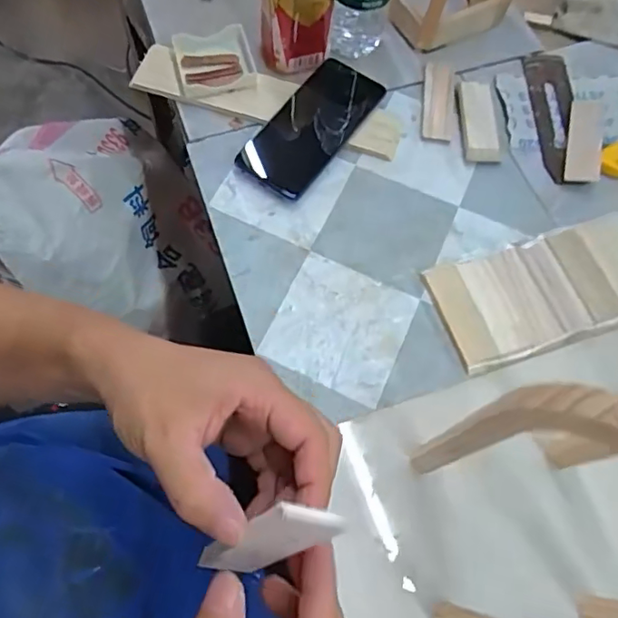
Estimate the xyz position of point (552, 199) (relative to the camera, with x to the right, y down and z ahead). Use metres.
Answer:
(0.225, -0.105, 0.528)

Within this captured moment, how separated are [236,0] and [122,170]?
0.297 metres

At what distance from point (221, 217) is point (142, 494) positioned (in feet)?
0.862

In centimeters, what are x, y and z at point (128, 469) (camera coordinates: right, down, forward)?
(-16.9, 14.7, 51.0)

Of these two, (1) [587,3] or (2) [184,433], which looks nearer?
(2) [184,433]

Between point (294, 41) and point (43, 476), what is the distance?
45.0cm

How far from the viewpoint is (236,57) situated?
0.554m

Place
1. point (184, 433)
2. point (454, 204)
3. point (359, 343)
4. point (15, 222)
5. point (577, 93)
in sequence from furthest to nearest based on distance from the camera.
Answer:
1. point (15, 222)
2. point (577, 93)
3. point (454, 204)
4. point (359, 343)
5. point (184, 433)

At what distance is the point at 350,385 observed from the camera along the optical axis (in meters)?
0.453

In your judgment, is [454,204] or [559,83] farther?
[559,83]

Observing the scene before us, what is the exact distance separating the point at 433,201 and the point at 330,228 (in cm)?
10.2

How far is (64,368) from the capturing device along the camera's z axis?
309 millimetres

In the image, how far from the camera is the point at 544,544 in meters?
0.418

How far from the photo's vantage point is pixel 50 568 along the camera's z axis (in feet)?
1.195

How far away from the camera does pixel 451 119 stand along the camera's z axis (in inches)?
21.76

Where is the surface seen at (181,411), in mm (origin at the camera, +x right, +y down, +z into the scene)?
(-65, 50, 276)

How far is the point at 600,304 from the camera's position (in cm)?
47.8

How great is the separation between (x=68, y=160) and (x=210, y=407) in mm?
598

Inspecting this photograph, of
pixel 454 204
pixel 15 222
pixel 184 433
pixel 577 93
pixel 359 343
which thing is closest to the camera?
pixel 184 433

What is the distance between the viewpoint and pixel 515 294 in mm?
479

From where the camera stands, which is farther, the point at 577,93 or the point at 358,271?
the point at 577,93

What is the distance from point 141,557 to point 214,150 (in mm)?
370

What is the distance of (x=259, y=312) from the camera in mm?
476
